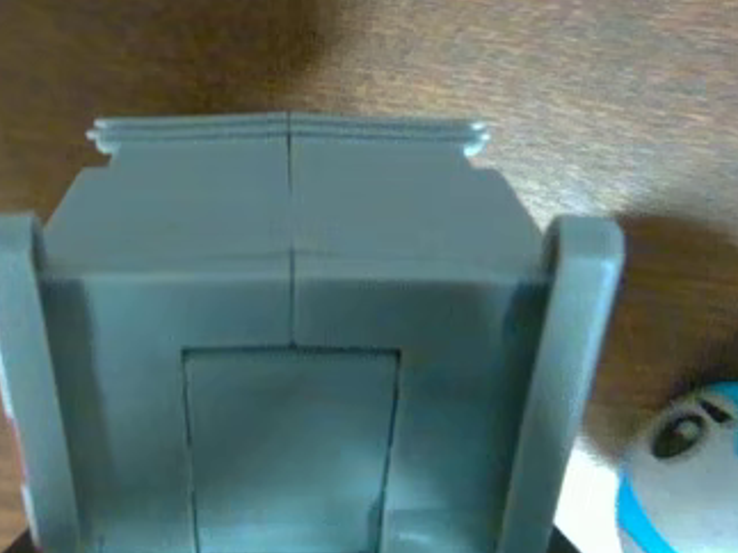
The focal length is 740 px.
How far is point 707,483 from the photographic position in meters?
0.157

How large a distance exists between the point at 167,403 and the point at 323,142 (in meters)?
0.040

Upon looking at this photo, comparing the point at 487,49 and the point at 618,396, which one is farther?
the point at 618,396

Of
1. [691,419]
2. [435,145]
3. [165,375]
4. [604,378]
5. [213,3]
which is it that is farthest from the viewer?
[604,378]

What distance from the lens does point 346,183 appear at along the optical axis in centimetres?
8.2

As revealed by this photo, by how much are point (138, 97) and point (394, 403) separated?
0.327 ft

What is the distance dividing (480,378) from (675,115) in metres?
0.110

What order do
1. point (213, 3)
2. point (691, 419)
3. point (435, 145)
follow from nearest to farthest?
1. point (435, 145)
2. point (213, 3)
3. point (691, 419)

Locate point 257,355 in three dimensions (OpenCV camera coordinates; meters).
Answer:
(-0.010, 0.007, 0.068)

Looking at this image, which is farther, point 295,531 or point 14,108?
point 14,108

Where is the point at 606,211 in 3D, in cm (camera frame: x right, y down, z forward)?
(5.0, -1.4, 16.8)

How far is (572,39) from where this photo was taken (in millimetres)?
150

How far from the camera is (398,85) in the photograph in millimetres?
150

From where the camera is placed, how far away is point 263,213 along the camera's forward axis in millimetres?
74

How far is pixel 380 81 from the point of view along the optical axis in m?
0.149

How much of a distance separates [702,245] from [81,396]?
0.148 meters

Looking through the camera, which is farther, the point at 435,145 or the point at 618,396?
the point at 618,396

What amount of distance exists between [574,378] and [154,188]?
1.80 inches

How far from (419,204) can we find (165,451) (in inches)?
1.41

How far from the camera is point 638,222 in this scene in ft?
0.558

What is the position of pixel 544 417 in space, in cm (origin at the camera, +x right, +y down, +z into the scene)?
(1.6, 1.3, 7.1)

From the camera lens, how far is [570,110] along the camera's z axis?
156mm

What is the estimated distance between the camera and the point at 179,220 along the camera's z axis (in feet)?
0.234
